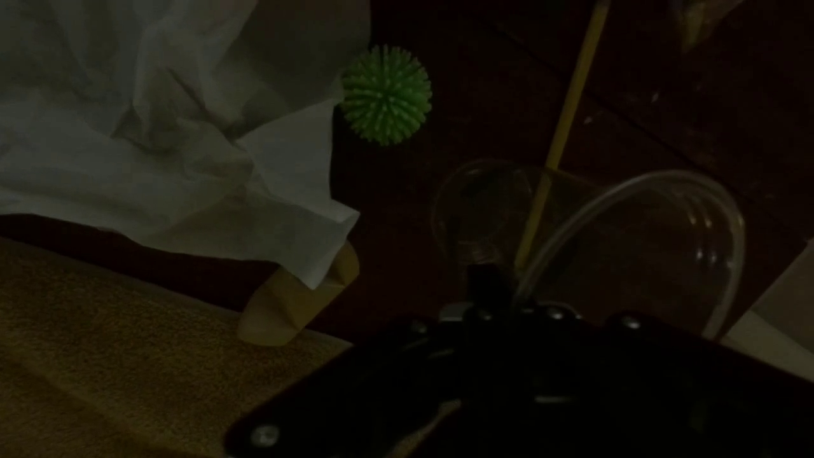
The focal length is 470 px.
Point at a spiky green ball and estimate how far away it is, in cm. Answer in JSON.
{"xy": [387, 95], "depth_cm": 18.4}
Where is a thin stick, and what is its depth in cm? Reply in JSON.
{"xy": [569, 121], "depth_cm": 23.9}
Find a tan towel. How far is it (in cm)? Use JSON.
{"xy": [96, 369], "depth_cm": 23.0}
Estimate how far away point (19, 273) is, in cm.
20.4
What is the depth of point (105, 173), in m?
0.180
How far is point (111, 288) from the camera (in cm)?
21.9
